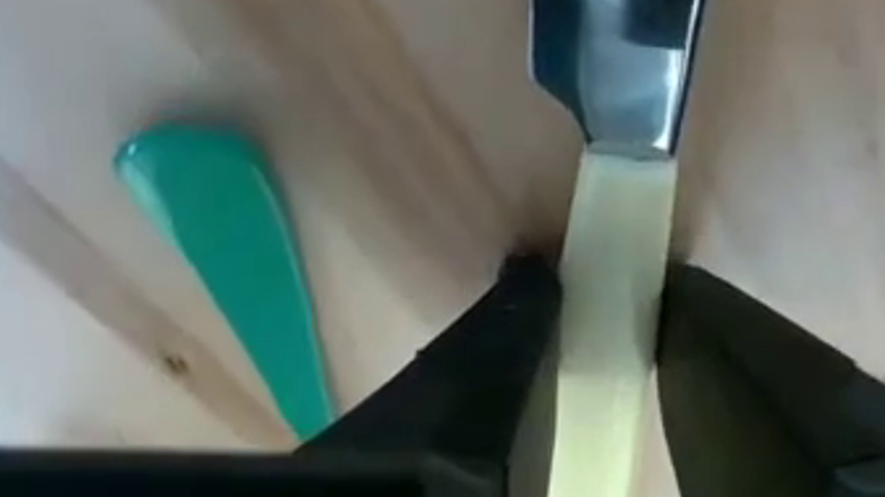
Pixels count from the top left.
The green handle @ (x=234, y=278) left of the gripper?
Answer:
Yes.
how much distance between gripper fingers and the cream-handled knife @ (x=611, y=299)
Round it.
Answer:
Approximately 2 cm.
